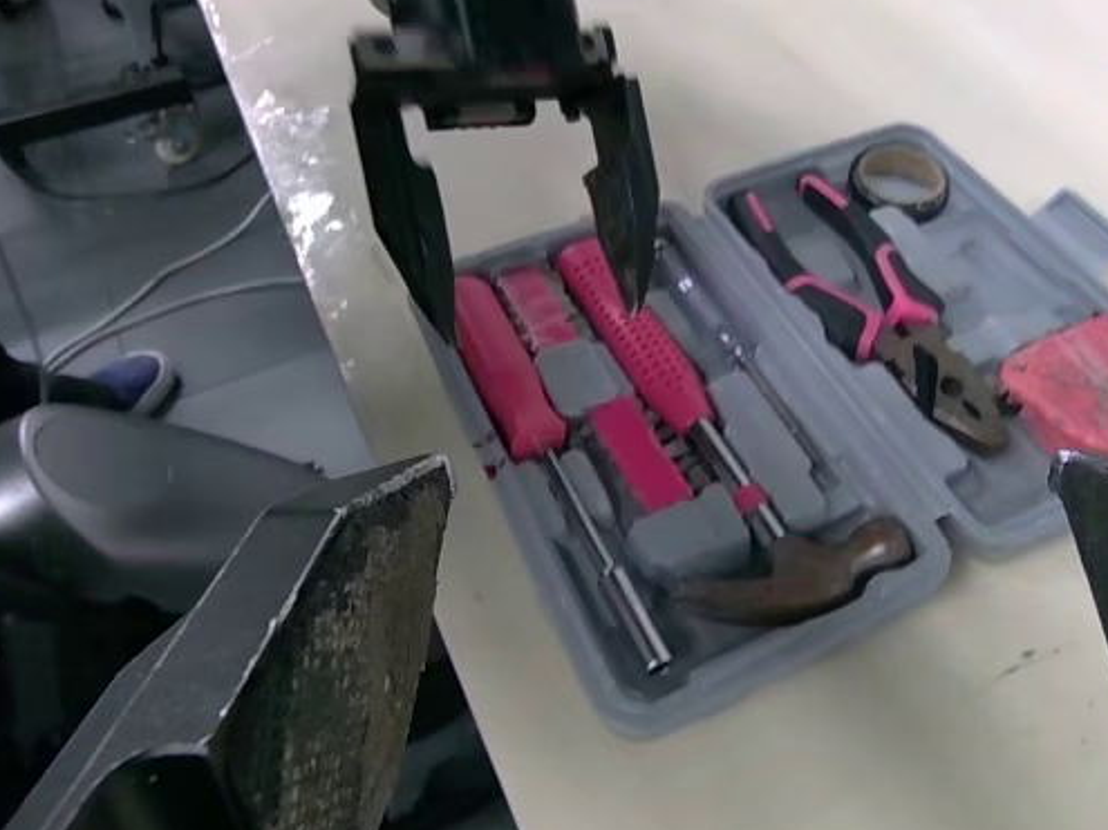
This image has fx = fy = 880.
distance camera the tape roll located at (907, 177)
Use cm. approximately 38.2cm
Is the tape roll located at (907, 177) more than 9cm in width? no
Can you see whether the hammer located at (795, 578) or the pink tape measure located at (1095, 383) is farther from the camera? the pink tape measure
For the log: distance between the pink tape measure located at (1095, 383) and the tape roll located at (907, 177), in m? approximately 0.129m
